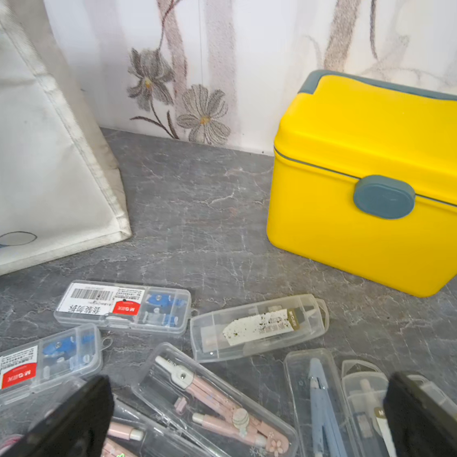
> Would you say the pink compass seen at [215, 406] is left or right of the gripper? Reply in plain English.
Left!
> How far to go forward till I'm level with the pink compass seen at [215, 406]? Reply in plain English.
Looks like 8.3 centimetres.
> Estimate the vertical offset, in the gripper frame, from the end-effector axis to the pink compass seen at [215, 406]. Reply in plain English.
Offset is 13.2 centimetres down.
